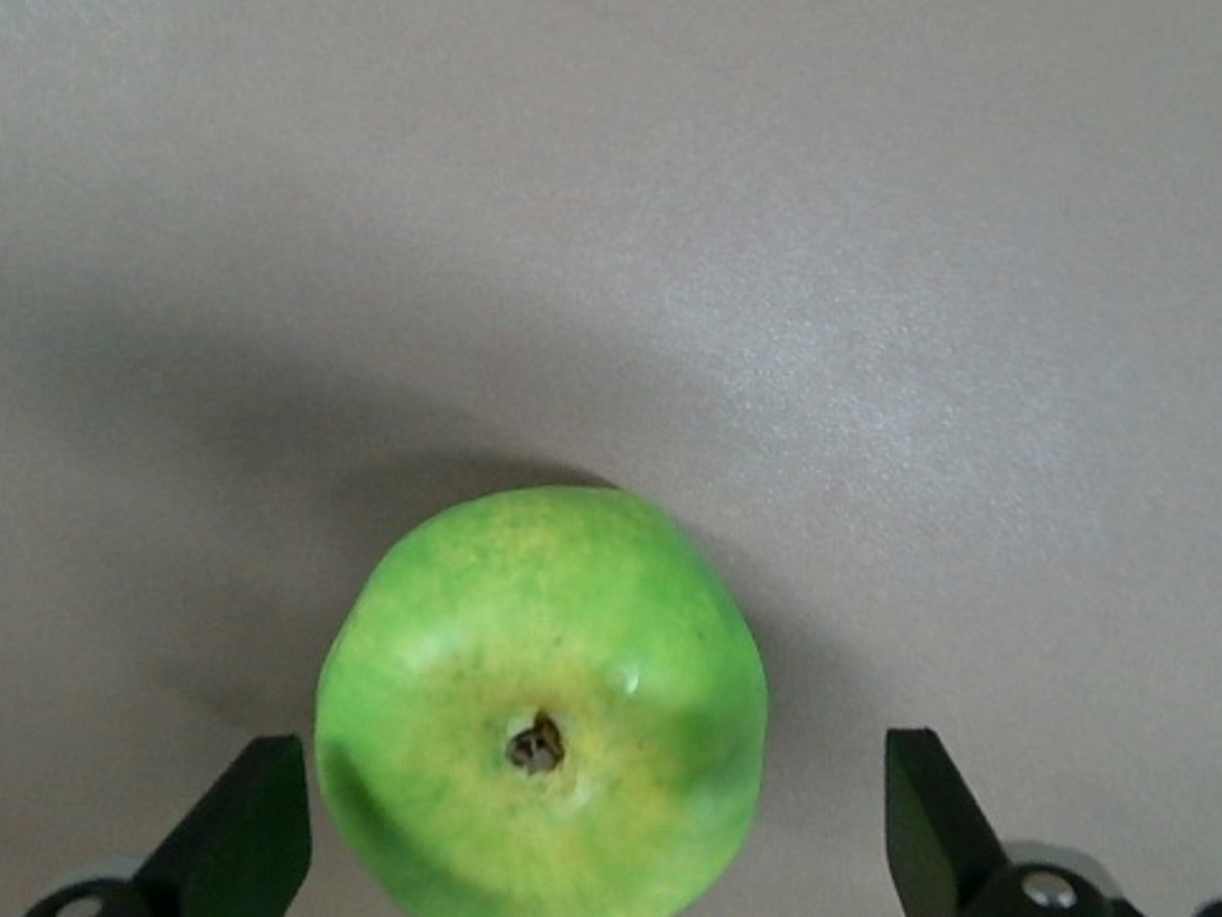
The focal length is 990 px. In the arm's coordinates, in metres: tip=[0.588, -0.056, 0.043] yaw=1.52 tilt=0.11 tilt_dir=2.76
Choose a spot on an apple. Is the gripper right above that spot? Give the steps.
Apple: pixel (542, 725)
Spot straight below the gripper: (597, 750)
Offset right in the picture ≈ -0.008 m
Offset up in the picture ≈ 0.012 m
Picture right, in the arm's axes = (cos(yaw), sin(yaw)) = (cos(1.52), sin(1.52)) = (0.051, 0.999)
Picture up, in the arm's axes = (-sin(yaw), cos(yaw)) = (-0.999, 0.051)
Move = offset right * picture right + offset up * picture up = -0.008 * (0.051, 0.999) + 0.012 * (-0.999, 0.051) = (-0.012, -0.007) m
Target = tip + move = (0.588, -0.056) + (-0.012, -0.007) = (0.576, -0.063) m
Distance to move = sqrt((-0.012)^2 + (-0.007)^2) = 0.014 m
Lined up (within 0.02 m)? 0.014 < 0.02, so yes
